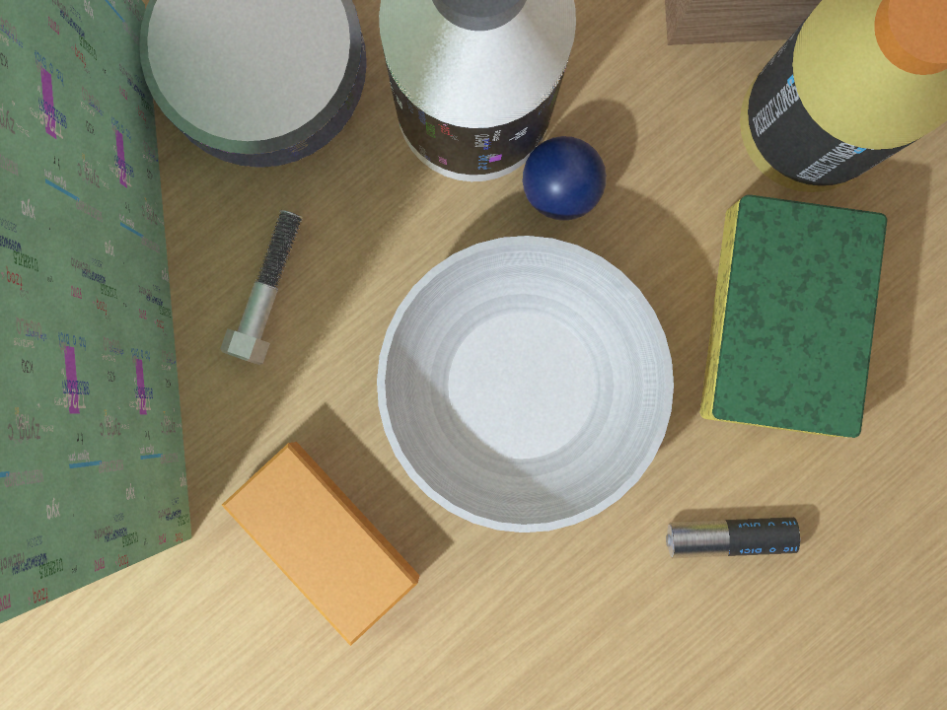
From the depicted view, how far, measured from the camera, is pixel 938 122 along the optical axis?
0.429 m

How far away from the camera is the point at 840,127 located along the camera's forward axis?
0.433m

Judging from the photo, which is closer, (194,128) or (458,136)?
(458,136)

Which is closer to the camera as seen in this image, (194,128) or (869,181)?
(194,128)

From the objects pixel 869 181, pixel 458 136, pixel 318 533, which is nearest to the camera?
pixel 458 136

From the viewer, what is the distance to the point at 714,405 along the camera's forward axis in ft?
1.619

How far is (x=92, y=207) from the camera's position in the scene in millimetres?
419

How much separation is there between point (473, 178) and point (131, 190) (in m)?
0.134

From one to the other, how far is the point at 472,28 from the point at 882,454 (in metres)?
0.259

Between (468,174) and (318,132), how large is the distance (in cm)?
6.1

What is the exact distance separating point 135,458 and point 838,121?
0.858 feet

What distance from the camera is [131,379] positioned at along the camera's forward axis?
0.448 metres

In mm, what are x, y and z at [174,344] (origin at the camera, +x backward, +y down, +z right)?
(-521, -4, -120)

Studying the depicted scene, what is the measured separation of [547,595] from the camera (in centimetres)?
52.0

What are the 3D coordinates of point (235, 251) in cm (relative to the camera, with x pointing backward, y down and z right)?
(-52.5, -4.2, -9.6)

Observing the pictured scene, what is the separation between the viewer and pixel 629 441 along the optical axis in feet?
1.647

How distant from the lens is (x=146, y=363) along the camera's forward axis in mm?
471
